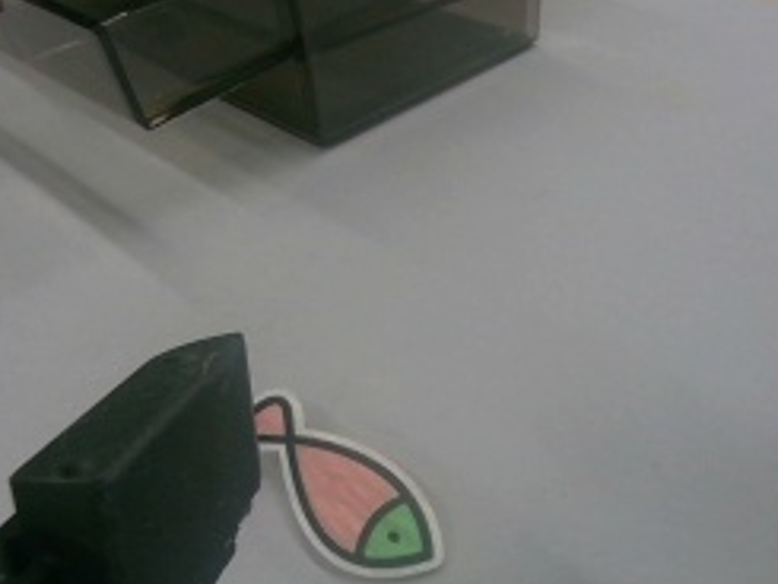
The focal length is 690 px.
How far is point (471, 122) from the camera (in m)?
0.277
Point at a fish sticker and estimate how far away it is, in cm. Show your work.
Pixel: (350, 512)
Opposite edges: (303, 526), (375, 454)
Apparent span = √((375 − 303)² + (526 − 454)²) = 102 px
Physical span ≈ 2.3 cm
Distance from the camera = focal length × physical span ÷ apparent span = 690 × 2.3 ÷ 102 = 15.6 cm
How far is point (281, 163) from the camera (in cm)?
25.5
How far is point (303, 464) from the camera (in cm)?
16.1
